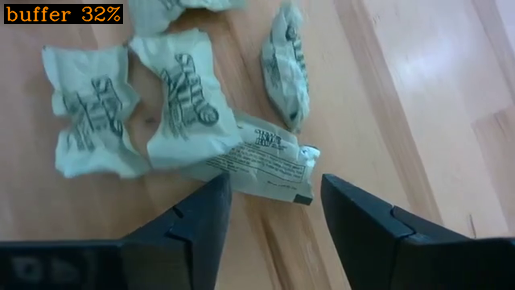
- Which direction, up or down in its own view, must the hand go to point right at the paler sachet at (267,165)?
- It has to go up to point at the paler sachet at (267,165).
